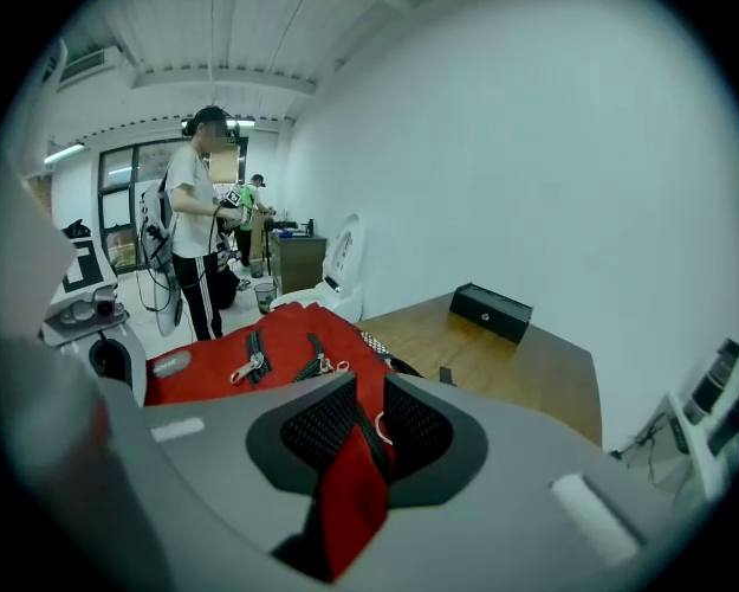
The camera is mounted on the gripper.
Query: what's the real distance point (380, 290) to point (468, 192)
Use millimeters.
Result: roughly 760 millimeters
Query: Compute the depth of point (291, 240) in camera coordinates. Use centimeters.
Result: roughly 157.5 centimeters
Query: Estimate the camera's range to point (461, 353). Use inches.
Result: roughly 14.9 inches
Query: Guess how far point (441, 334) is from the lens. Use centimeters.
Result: roughly 44.4 centimeters
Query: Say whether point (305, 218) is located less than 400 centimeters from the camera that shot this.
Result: yep
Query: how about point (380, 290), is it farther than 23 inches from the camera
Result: yep
